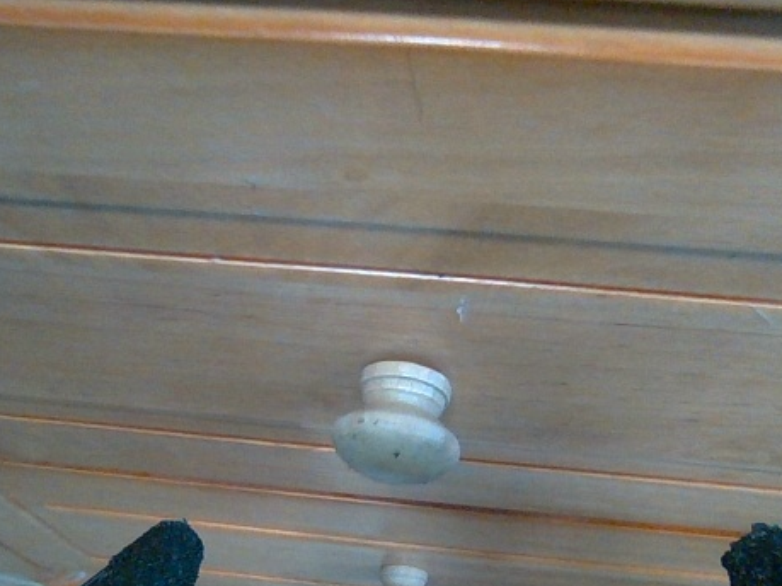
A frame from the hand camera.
Query: Give the distance from the end effector fingertips to the drawer @ <648, 355>. No need to be exact.
Result: Around 50 millimetres
